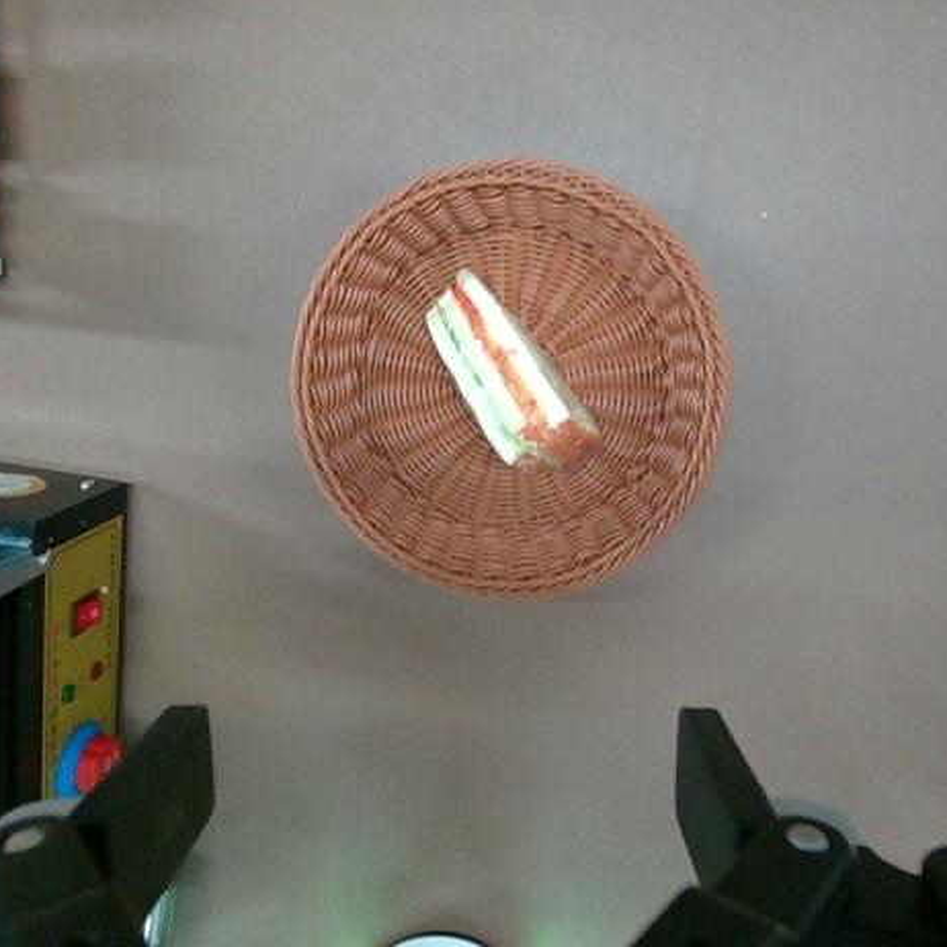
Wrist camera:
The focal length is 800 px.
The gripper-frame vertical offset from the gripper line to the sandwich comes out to six centimetres up.
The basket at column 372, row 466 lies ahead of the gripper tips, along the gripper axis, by forty-two centimetres.
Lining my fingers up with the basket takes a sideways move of nine centimetres left.
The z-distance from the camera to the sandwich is forty-eight centimetres.
